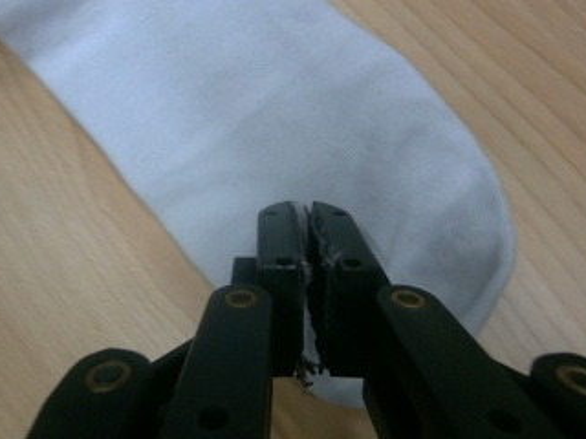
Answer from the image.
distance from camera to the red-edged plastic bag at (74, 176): Not visible.
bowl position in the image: Can't see any bowl.
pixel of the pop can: Not in this picture.
